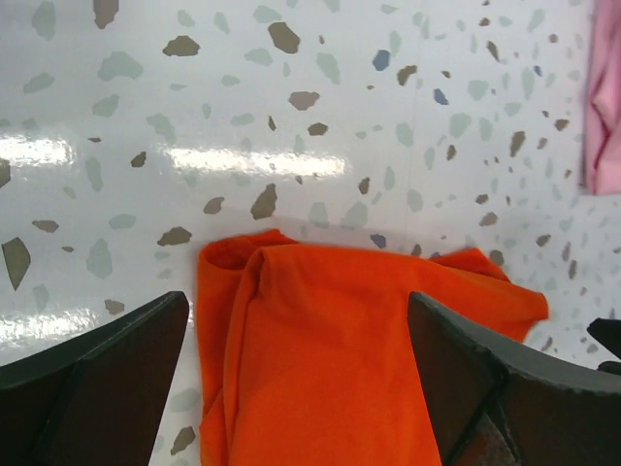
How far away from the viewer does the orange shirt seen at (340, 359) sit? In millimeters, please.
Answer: The orange shirt seen at (340, 359) is at a depth of 260 millimeters.
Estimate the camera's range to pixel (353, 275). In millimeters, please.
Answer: From the viewpoint of this photo, pixel (353, 275) is 247 millimeters away.
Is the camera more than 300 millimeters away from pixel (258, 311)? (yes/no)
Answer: No.
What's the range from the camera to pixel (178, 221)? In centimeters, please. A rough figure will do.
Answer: From the viewpoint of this photo, pixel (178, 221) is 22 centimeters away.
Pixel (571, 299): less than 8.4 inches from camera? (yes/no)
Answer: No.
